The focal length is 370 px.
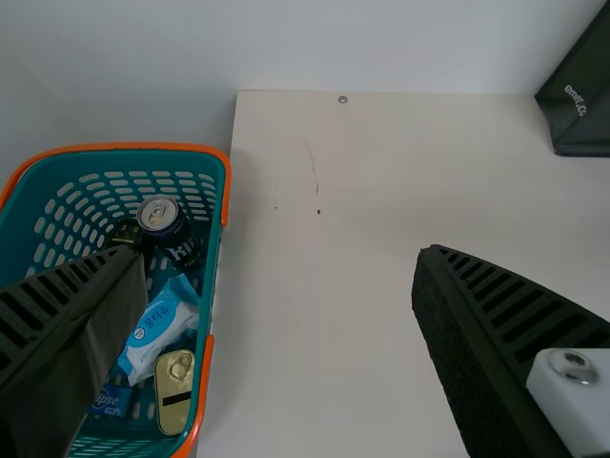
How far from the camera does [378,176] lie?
53.1 centimetres

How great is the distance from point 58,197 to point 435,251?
551mm

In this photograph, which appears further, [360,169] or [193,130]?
[193,130]

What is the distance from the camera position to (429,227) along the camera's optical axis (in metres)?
0.495

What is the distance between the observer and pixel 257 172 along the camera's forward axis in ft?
1.749

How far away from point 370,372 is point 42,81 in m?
0.655

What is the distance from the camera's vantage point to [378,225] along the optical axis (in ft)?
1.626

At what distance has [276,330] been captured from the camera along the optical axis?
432 mm

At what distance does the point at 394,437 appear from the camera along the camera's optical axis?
383 millimetres

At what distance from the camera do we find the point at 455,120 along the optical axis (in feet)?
1.905

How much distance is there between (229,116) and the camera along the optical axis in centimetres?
65.7

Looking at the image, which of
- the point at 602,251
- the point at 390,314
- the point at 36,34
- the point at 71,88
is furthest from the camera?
the point at 71,88

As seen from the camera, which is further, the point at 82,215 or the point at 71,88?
the point at 71,88

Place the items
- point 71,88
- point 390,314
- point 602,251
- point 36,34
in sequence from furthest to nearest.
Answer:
point 71,88 → point 36,34 → point 602,251 → point 390,314

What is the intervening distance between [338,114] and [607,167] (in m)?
0.406

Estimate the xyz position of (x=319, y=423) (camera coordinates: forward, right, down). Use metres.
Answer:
(0.388, 0.015, 0.210)

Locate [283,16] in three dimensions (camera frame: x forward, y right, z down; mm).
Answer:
(500, -29, -279)

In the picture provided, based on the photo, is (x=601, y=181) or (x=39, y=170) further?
(x=601, y=181)

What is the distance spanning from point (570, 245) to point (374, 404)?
0.334 meters

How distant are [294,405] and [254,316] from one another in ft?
0.351

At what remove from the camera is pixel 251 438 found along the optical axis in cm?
38.1

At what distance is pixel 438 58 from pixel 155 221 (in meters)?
0.470

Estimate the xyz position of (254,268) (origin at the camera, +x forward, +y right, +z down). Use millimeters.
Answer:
(466, -64, 57)
